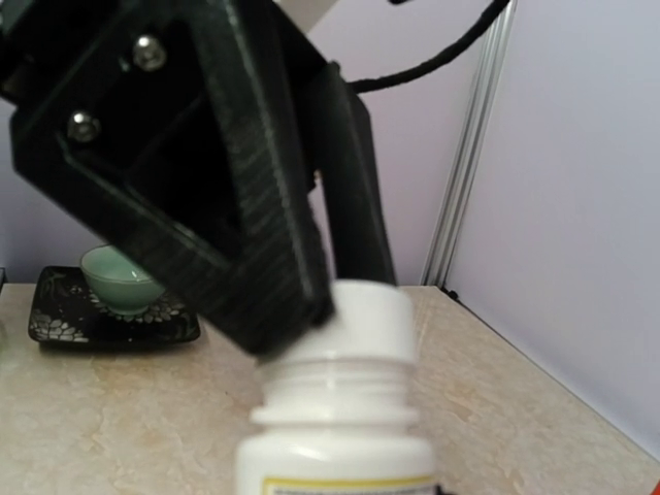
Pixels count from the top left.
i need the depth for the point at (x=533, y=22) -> Approximately 78.3 cm.
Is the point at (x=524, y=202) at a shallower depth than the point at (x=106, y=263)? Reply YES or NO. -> NO.
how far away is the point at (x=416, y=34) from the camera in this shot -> Approximately 80.0 cm.
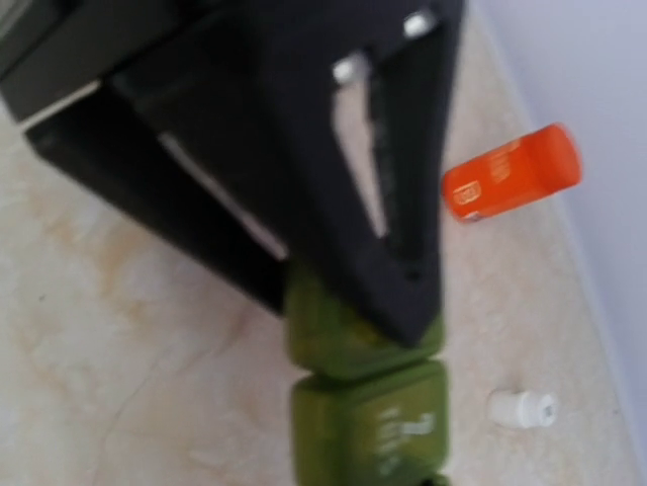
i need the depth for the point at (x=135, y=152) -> Approximately 9.2 cm.
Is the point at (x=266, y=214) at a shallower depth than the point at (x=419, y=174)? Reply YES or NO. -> YES.
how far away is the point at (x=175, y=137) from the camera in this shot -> Approximately 6.5 cm.
